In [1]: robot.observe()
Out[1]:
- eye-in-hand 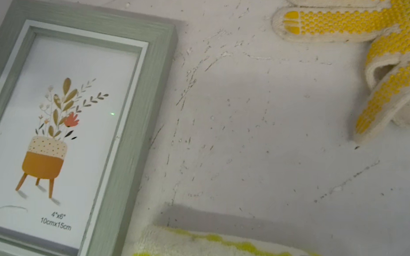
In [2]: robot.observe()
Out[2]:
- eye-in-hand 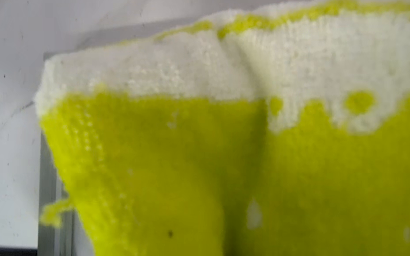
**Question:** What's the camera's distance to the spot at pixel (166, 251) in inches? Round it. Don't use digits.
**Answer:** three inches

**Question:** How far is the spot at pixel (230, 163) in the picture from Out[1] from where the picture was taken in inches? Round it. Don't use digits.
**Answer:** nine inches

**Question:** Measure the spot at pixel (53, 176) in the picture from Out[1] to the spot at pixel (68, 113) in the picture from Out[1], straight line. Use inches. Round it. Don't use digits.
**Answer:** two inches

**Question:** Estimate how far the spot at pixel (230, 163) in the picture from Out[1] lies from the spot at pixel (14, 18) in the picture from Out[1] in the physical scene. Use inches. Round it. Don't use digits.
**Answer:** nine inches

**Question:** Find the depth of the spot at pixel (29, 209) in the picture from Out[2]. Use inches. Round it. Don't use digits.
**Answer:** ten inches

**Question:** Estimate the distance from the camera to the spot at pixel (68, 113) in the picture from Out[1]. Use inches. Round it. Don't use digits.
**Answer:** nine inches

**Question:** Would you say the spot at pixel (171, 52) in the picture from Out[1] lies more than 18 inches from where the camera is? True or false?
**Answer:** false

